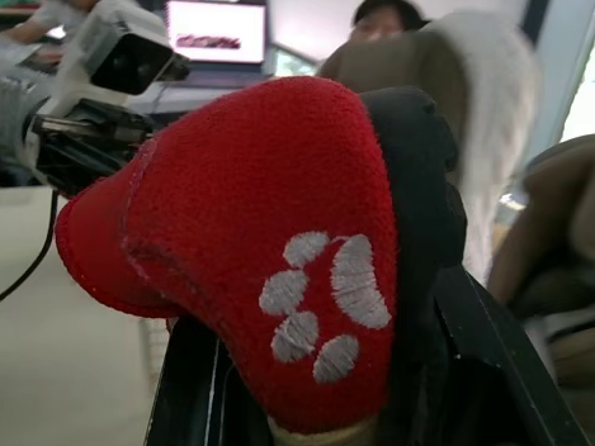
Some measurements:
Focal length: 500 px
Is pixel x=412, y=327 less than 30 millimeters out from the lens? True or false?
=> false
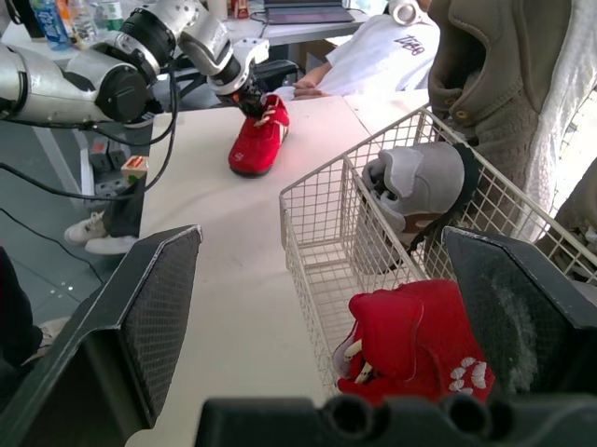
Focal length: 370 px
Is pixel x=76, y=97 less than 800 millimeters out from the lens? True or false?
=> true
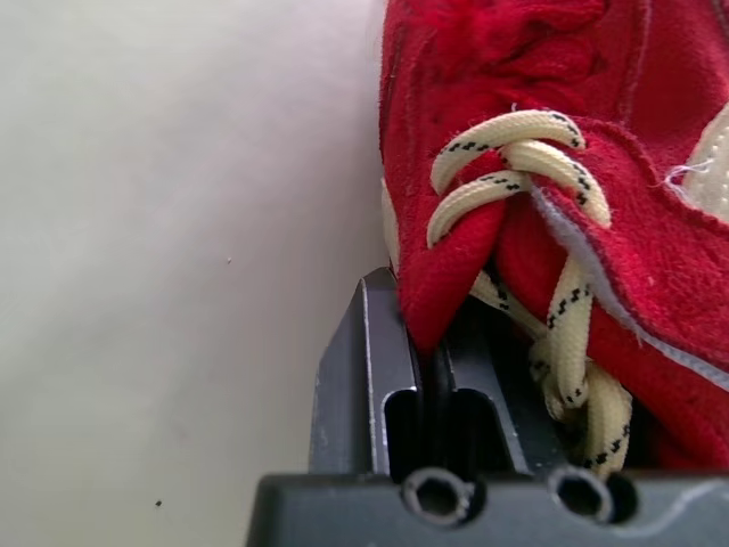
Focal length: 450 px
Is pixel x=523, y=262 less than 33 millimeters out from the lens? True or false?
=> false
